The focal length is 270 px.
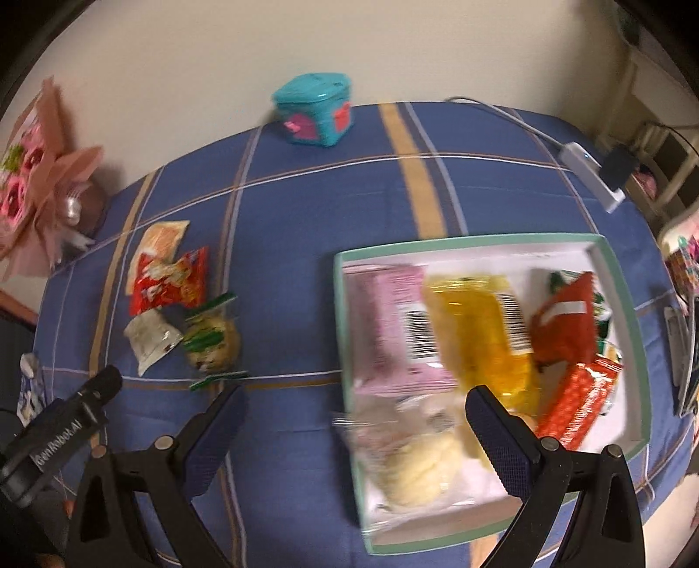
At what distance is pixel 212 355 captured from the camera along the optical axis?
19.8cm

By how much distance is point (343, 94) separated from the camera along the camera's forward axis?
0.804 ft

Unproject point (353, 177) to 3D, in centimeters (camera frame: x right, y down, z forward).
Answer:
(0.0, -14.2, 27.0)

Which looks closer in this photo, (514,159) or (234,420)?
(234,420)

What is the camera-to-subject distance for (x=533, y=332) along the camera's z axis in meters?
0.17

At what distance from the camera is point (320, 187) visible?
270 mm

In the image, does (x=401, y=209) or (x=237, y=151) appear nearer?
(x=401, y=209)

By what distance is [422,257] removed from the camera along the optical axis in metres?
0.21

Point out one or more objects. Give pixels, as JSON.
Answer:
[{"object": "green-rimmed box", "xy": [628, 306]}]

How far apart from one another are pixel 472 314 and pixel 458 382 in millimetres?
46

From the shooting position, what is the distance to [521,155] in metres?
0.27

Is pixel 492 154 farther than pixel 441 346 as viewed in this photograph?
Yes

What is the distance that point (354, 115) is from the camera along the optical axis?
32.5cm

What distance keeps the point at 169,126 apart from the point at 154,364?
0.38 m

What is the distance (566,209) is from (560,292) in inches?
7.37

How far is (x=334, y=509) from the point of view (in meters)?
0.16

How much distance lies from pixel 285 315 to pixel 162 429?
17.6 centimetres

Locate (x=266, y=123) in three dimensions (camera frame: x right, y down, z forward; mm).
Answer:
(-142, -296, 342)
